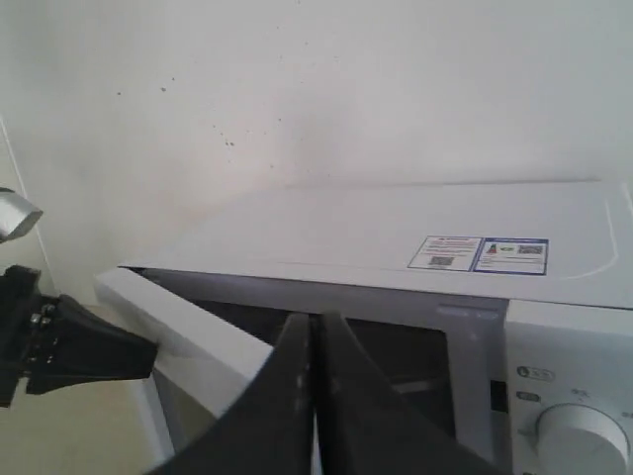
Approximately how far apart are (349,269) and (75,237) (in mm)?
844

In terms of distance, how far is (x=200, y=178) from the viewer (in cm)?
81.4

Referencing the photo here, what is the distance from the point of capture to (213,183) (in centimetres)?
80.4

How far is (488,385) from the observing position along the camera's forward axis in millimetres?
327

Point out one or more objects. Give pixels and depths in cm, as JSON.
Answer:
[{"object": "plain white wall", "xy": [297, 89], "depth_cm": 67.4}]

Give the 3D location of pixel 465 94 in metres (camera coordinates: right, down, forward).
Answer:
(0.175, -0.141, 0.568)

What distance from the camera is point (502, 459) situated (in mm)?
328

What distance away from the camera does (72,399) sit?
74.4 centimetres

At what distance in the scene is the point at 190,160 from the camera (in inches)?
31.93

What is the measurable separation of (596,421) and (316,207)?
1.219 ft

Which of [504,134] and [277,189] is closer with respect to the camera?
[504,134]

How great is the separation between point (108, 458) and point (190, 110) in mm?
500

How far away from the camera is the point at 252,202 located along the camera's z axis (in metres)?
0.656

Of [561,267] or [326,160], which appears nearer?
[561,267]

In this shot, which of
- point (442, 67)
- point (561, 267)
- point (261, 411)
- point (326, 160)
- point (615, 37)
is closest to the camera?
point (261, 411)

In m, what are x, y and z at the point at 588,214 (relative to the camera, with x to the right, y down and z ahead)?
(0.235, -0.002, 0.421)

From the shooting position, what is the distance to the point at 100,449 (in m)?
0.619

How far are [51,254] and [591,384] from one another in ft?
3.656
